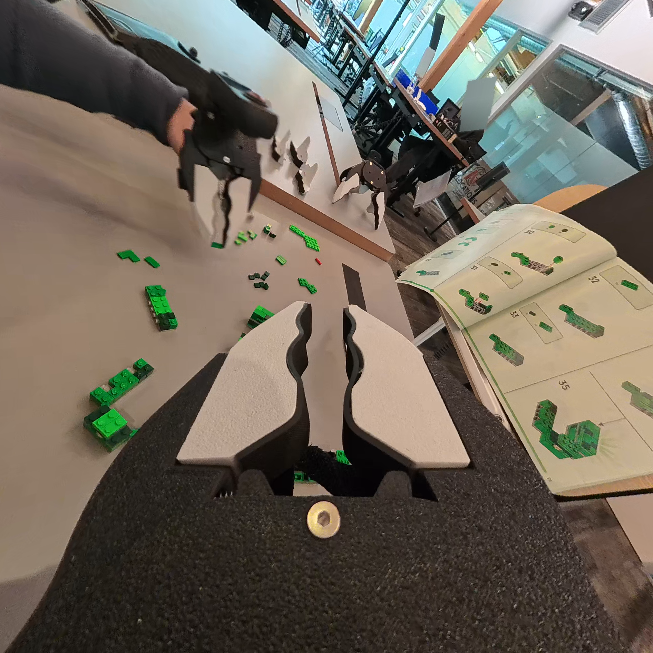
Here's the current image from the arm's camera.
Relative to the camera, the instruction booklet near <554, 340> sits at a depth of 0.309 m.
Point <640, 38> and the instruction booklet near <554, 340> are 5.606 m apart.
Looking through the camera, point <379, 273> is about 0.708 m away.
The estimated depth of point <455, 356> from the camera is 2.293 m.
